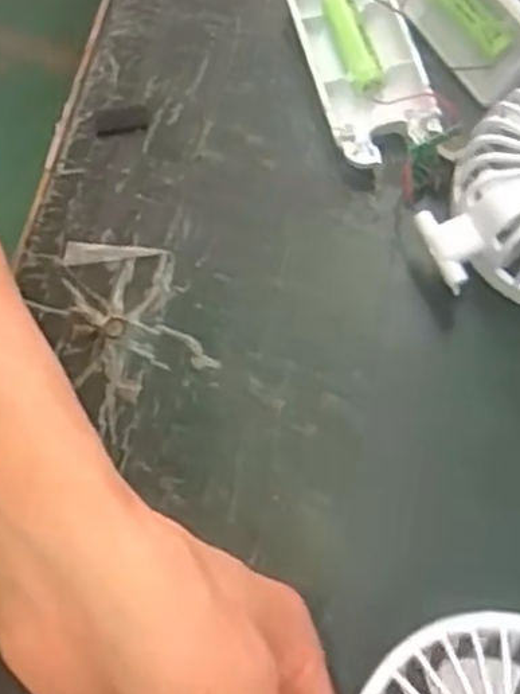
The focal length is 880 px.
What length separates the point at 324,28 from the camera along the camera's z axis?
1.205 ft

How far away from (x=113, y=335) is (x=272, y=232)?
0.074 m

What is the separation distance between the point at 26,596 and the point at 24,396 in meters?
0.056

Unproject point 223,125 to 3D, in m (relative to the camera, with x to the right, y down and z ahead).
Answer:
(-0.015, -0.094, 0.364)

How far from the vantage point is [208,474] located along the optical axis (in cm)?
32.6

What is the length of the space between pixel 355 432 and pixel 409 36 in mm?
166

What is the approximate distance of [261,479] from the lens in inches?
12.85

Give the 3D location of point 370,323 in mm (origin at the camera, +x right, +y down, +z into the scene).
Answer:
(43, -10, 341)

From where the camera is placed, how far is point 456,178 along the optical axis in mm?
332

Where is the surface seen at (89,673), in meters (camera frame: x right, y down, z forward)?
(-0.044, 0.083, 0.245)

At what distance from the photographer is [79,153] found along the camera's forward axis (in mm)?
365

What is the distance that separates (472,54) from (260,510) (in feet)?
0.659

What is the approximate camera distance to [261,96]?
369 millimetres

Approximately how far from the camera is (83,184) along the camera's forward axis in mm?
360

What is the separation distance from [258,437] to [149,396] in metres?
0.043

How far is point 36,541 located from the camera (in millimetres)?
247

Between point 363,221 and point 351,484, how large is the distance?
0.103 m

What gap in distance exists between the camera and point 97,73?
37.6 centimetres
